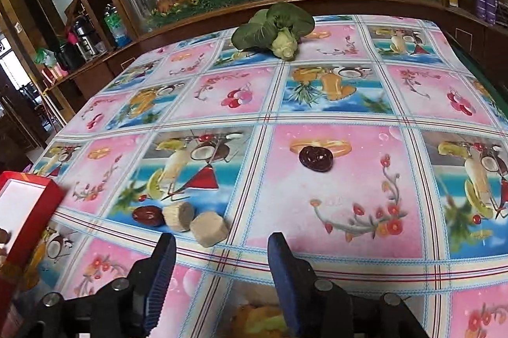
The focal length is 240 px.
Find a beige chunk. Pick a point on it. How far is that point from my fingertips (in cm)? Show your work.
Where the fingertips would meet: pixel (222, 245), depth ≈ 12.9 cm
Beige chunk: pixel (208, 227), depth ≈ 15.9 cm
Forward = object depth - fingertip depth = 15.9 - 12.9 = 3.0 cm
Right of the fingertips ≈ -0.9 cm
Down from the fingertips ≈ -0.4 cm
Distance = √(forward² + right² + down²) = √(3.0² + (-0.9)² + (-0.4)²) = 3.2 cm
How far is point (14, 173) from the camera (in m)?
0.329
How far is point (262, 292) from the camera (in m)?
0.131
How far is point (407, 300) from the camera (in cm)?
9.3
